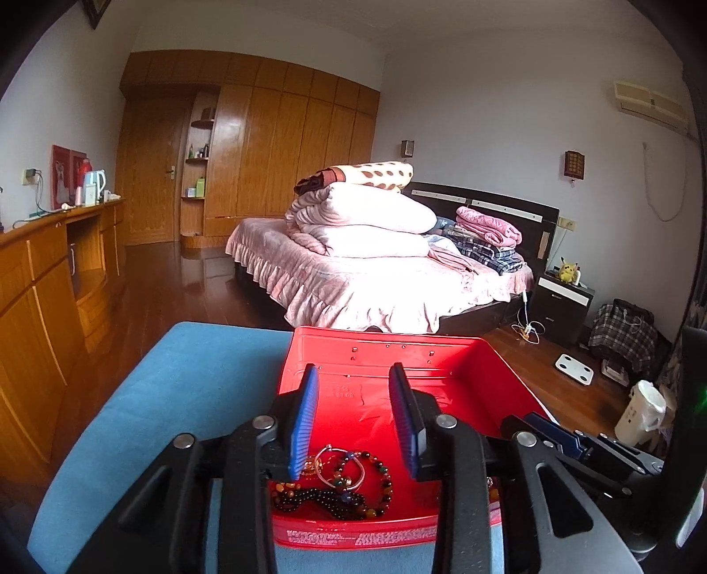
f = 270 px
### depth of the spot at 549,160
(Unit: feet)
5.7

### Report the depth value at the spot at 217,213. (Unit: feet)
9.2

### Please tell me whether the spot at 310,73 or the spot at 477,241 is farther from the camera.
spot at 310,73

### In this picture, how far from the camera is the spot at 477,170? (Unit: feet)
7.8

### Which object, the spot at 353,148 or the spot at 210,206, has more distance to the camera?
spot at 353,148

### Let me check the distance from the spot at 353,148 to the spot at 549,160. (Unit: feet)
8.6

